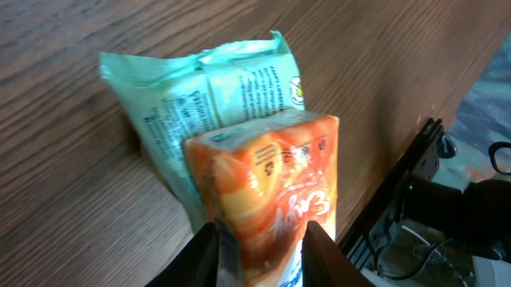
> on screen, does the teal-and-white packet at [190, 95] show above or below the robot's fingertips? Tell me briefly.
In the image, the teal-and-white packet at [190, 95] is above the robot's fingertips.
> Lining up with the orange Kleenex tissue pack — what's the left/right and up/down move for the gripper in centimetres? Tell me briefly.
Shift 0.3 centimetres to the right and 3.2 centimetres up.
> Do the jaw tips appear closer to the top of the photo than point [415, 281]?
Yes.
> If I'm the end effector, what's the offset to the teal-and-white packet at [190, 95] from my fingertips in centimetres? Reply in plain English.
Should be 2.3 centimetres to the left, 4.7 centimetres up and 2.1 centimetres forward.
